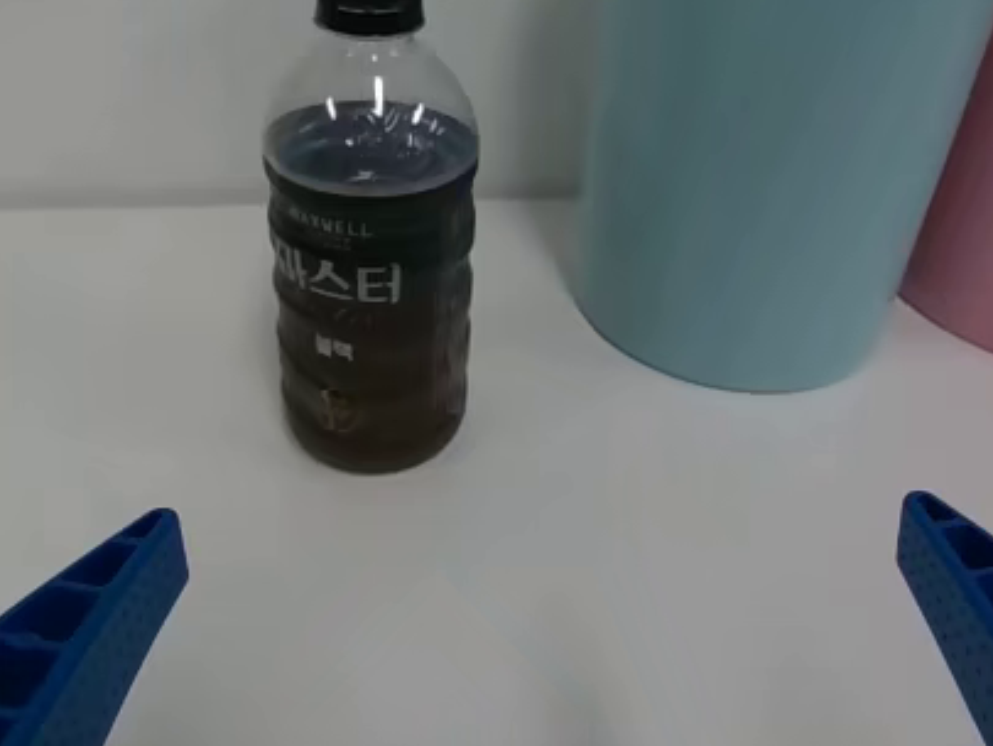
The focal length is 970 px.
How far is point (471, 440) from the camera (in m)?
0.37
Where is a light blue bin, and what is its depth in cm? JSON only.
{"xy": [793, 33], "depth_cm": 33.0}
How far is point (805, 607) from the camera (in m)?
0.31
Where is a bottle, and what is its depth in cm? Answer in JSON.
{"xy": [371, 168], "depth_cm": 28.3}
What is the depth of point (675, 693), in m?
0.28
